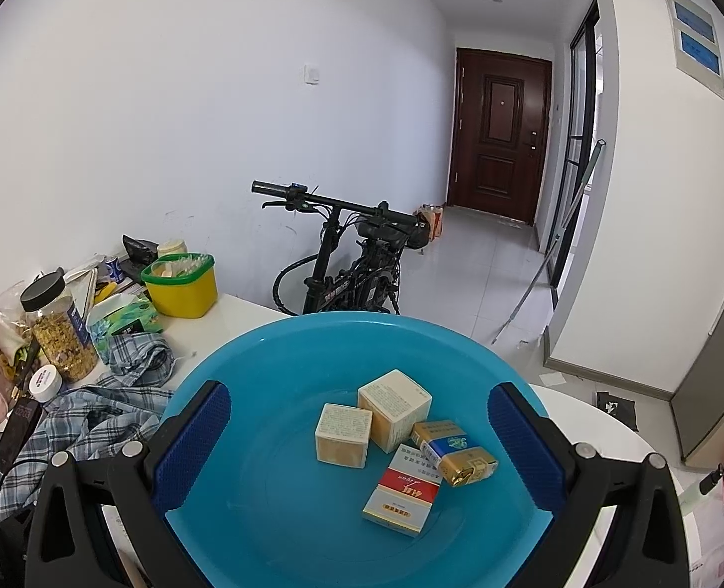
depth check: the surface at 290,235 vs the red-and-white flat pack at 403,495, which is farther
surface at 290,235

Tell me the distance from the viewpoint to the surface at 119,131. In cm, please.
48.9

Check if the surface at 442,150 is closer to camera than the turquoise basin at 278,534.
No.

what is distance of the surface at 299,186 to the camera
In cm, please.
79.5

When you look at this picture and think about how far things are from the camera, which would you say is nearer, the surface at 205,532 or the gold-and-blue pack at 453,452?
surface at 205,532

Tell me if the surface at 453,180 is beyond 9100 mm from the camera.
No.

